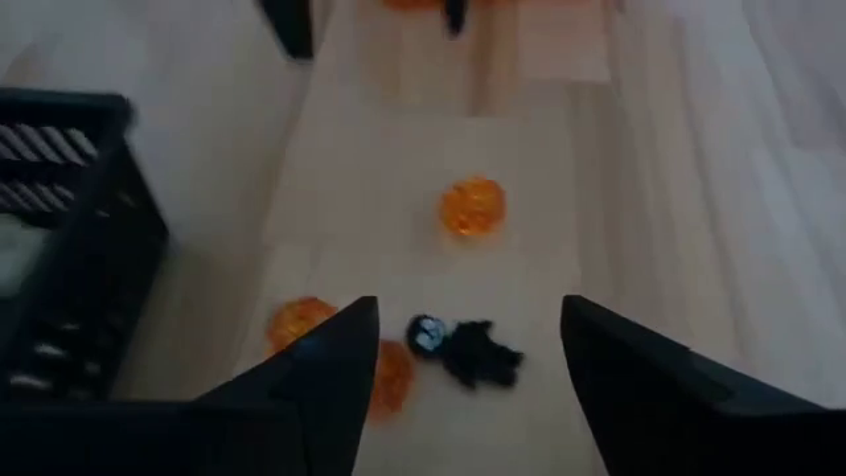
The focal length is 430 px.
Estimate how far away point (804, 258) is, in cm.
14.8
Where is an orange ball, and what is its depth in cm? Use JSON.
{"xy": [473, 198], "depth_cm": 14.8}
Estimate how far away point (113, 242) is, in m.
0.114
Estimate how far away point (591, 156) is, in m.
0.170
